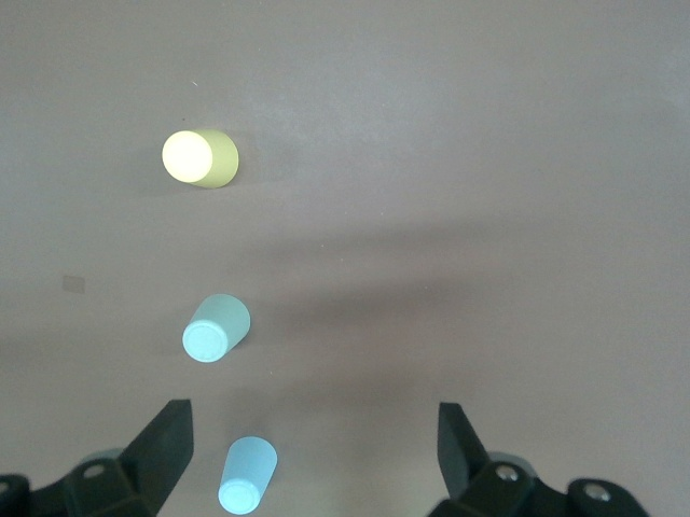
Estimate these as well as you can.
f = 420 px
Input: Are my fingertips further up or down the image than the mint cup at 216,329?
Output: down
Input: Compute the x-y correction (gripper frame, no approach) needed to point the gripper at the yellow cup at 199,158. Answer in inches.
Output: 6.0 inches left / 5.4 inches up
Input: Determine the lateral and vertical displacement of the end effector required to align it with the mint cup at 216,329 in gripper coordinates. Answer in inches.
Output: 5.6 inches left / 2.4 inches down
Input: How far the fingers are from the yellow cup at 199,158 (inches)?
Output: 15.0 inches
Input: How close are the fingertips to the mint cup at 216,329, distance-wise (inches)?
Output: 14.3 inches
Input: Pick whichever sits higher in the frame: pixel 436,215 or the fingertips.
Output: pixel 436,215
